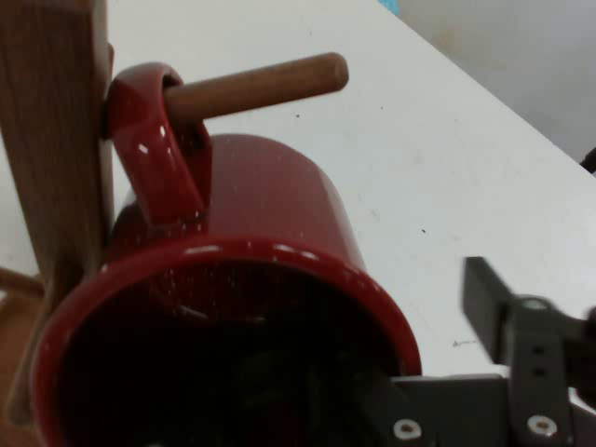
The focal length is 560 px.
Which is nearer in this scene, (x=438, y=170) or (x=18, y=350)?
(x=18, y=350)

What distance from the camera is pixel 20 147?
140mm

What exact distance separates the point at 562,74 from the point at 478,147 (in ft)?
2.13

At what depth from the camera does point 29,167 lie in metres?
0.14

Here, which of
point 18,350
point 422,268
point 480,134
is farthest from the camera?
point 480,134

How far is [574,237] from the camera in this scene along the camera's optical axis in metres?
0.50

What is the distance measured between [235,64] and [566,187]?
331mm

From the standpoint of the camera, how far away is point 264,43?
542 millimetres

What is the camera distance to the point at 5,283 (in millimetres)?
219

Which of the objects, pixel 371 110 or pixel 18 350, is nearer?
pixel 18 350

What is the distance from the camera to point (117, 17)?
504mm

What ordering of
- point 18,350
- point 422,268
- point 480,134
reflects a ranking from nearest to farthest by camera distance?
point 18,350 → point 422,268 → point 480,134

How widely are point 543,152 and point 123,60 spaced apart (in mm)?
403

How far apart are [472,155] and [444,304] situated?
6.71 inches

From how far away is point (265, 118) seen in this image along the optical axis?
0.49 meters

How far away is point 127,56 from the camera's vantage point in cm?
48.1

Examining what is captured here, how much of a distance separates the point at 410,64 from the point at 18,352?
449 millimetres

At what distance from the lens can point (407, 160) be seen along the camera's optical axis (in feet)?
1.66

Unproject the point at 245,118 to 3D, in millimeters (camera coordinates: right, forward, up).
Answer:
(-45, 480, 89)

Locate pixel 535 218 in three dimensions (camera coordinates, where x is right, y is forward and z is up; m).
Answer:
(0.209, 0.503, 0.004)

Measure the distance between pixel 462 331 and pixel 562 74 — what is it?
823mm

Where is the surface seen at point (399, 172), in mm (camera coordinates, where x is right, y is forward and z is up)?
(89, 494, 44)
